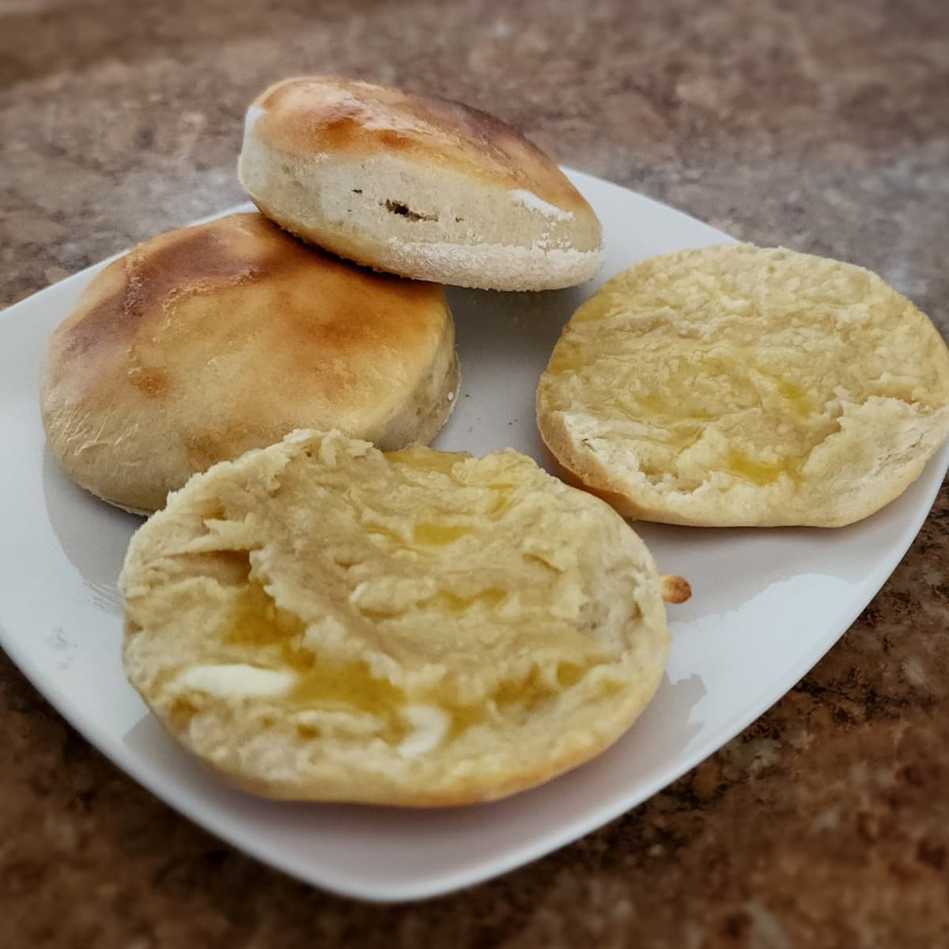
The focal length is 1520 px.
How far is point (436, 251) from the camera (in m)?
0.298
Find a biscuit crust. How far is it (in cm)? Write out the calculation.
Pixel: (237, 359)
Opposite edges: (43, 387), (451, 324)
Span in the image = sqrt((451 - 43)^2 + (387 - 324)^2) = 413 px
Actual span ≈ 7.8 cm
Distance from the camera = focal length * actual span / span in the image = 1520 * 7.8 / 413 = 28.7 cm
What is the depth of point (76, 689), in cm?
24.9
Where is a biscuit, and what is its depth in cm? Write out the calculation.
Pixel: (389, 621)
Opposite edges: (127, 610), (666, 637)
Span in the image = sqrt((666 - 127)^2 + (637 - 610)^2) = 540 px
Actual span ≈ 8.7 cm
Distance from the camera = focal length * actual span / span in the image = 1520 * 8.7 / 540 = 24.5 cm
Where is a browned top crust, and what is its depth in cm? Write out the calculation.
Pixel: (405, 133)
Opposite edges: (257, 99), (587, 204)
Span in the image = sqrt((587 - 257)^2 + (204 - 99)^2) = 346 px
Actual span ≈ 7.0 cm
Distance from the camera = focal length * actual span / span in the image = 1520 * 7.0 / 346 = 30.8 cm
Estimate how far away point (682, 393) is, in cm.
29.8
